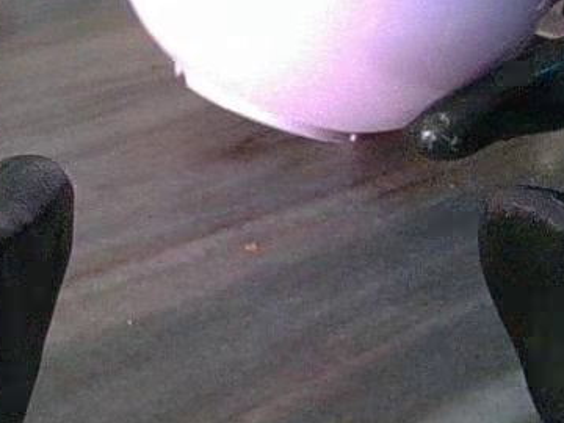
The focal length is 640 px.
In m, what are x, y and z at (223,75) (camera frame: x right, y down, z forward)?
(-0.017, -0.039, 0.181)

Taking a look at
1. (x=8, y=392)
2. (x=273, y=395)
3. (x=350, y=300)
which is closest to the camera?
(x=8, y=392)

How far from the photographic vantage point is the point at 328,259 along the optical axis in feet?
0.57

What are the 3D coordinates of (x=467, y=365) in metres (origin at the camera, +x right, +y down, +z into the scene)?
(0.041, 0.034, 0.149)

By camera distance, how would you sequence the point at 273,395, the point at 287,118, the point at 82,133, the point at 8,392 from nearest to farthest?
the point at 8,392 → the point at 273,395 → the point at 287,118 → the point at 82,133

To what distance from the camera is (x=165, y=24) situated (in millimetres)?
177

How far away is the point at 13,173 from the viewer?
86 millimetres

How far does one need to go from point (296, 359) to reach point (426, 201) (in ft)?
0.24

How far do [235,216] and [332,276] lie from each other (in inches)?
1.41

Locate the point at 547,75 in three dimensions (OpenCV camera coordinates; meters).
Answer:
(0.071, -0.036, 0.172)

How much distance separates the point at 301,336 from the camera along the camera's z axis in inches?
6.03

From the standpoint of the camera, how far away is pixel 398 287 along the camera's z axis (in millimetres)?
167

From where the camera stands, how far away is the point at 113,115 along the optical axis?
9.26 inches

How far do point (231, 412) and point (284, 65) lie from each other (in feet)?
0.29

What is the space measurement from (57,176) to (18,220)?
17 mm

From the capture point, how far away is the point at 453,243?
0.593ft

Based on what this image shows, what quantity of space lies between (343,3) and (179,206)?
0.08 meters

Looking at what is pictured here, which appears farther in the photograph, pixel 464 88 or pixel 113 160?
pixel 113 160

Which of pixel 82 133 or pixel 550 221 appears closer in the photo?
pixel 550 221

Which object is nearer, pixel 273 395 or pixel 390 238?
pixel 273 395

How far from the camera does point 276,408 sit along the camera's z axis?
138 millimetres

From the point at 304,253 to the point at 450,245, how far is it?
40mm

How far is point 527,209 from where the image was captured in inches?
3.79
